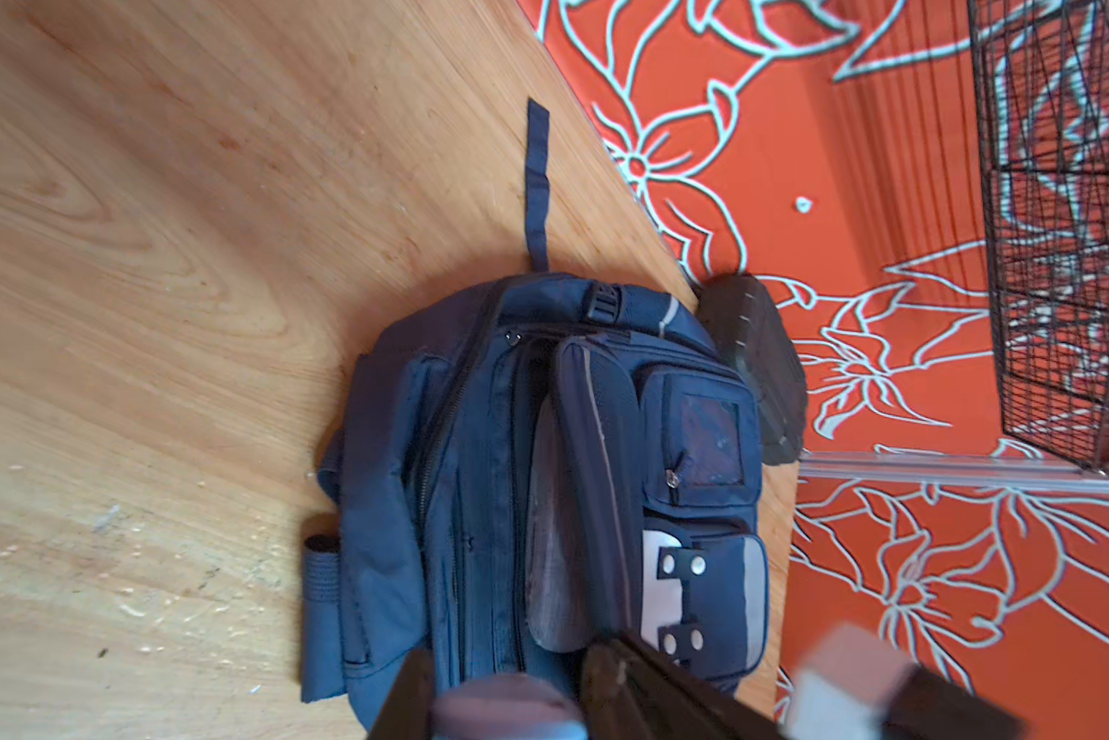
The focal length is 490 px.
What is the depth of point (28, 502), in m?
0.19
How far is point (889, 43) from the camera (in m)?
0.38
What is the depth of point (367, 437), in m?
0.24
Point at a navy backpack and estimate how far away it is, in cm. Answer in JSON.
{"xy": [539, 472], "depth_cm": 29.4}
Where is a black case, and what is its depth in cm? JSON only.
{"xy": [738, 313], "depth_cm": 57.1}
